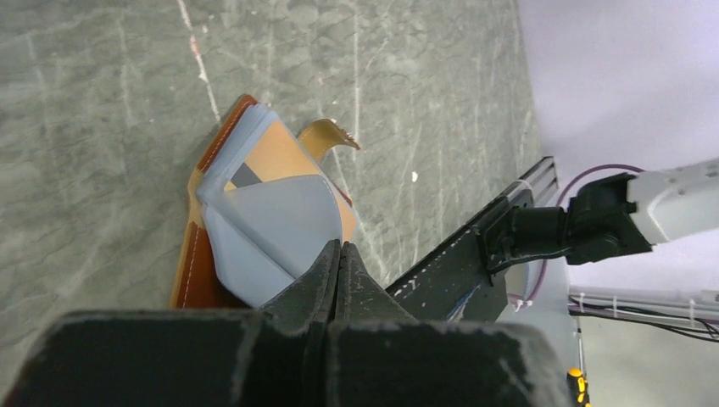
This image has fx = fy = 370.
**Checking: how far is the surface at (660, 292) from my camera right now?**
It's roughly 65.8 centimeters from the lens.

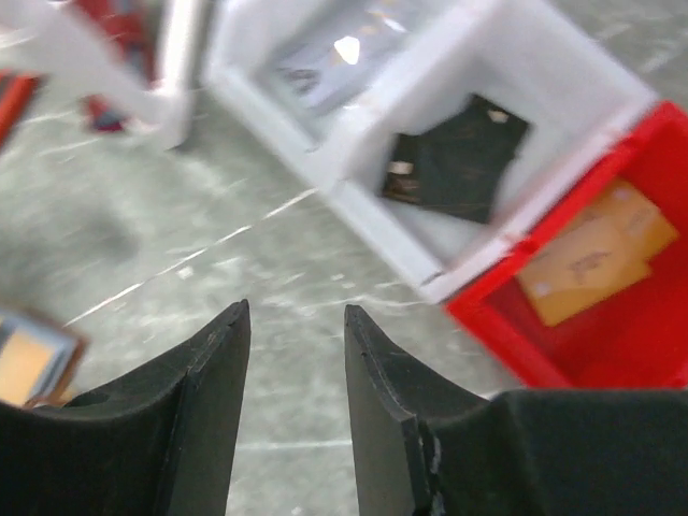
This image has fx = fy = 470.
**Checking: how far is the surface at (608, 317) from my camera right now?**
It's roughly 35.4 centimeters from the lens.

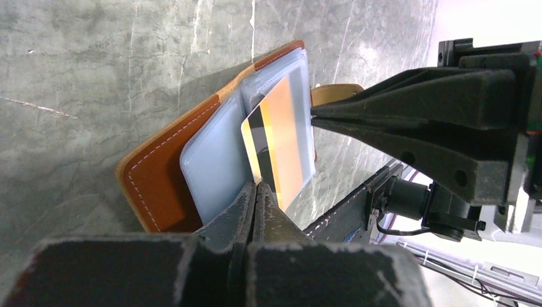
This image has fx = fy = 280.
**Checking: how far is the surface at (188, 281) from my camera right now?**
It's roughly 3.4 centimeters from the lens.

